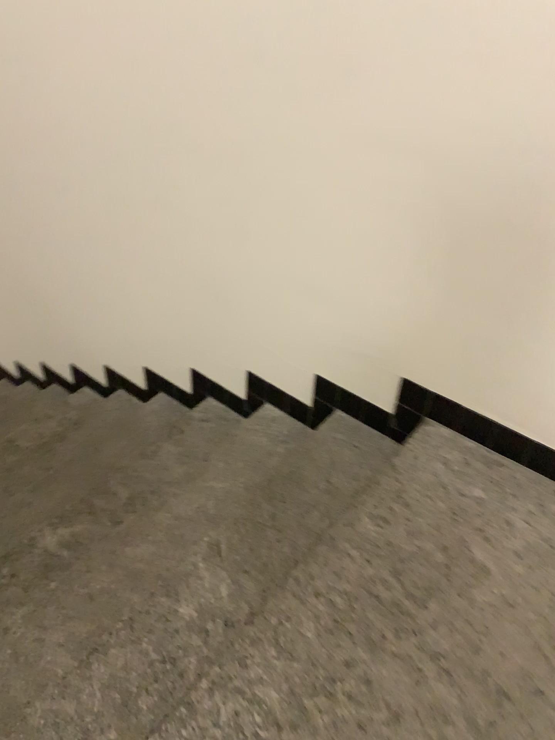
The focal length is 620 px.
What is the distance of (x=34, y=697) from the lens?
4.55 ft

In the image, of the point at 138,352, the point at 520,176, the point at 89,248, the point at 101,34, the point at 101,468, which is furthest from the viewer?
the point at 138,352

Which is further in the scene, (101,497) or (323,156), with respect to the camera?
(101,497)

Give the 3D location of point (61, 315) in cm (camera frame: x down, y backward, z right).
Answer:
(-23, -296, -104)

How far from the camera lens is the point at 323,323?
192 cm

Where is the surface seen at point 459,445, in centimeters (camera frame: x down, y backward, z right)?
(24, -176, 52)

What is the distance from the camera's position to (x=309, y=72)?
4.97 ft

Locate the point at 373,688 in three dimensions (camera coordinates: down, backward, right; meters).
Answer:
(0.65, -1.23, 0.19)

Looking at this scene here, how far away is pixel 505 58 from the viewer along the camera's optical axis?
1.23 metres

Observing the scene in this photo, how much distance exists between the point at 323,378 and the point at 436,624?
2.92ft

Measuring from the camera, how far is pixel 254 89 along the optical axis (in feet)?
5.38

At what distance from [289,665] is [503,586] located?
528 millimetres

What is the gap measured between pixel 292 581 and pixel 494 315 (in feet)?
2.66

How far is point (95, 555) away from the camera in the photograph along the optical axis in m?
1.81

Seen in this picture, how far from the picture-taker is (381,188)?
1.55 meters

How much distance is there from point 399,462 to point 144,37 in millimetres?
1420

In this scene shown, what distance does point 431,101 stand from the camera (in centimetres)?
136

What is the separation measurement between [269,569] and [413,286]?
0.83 meters

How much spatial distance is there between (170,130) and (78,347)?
4.74ft

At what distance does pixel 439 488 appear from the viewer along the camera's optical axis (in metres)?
1.63

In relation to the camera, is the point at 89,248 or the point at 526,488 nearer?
the point at 526,488

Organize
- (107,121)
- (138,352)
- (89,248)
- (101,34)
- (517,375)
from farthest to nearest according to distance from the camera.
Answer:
(138,352)
(89,248)
(107,121)
(101,34)
(517,375)

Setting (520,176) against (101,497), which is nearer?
(520,176)
